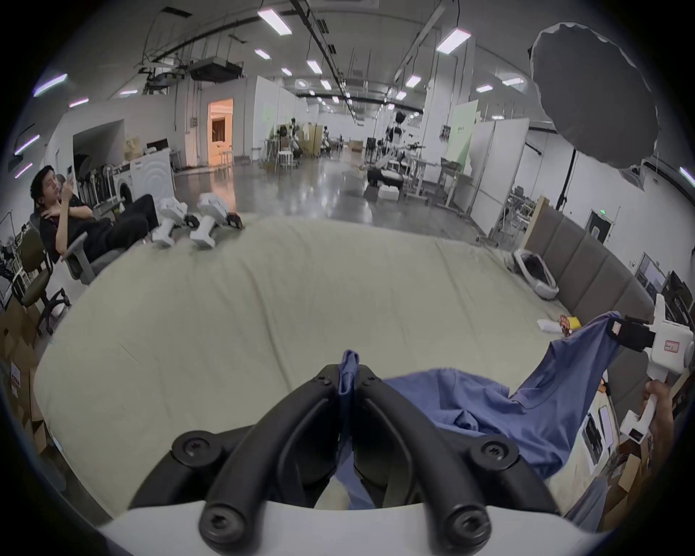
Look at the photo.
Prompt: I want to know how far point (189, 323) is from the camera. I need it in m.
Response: ~0.370 metres

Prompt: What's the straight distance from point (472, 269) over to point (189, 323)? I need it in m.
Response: ~0.931 metres

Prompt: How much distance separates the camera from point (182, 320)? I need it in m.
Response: ~0.373 metres

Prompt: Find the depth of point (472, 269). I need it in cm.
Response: ~71.8 centimetres

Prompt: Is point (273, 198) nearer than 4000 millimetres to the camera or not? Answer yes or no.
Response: Yes

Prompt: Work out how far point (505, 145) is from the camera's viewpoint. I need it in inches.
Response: ~72.8 inches

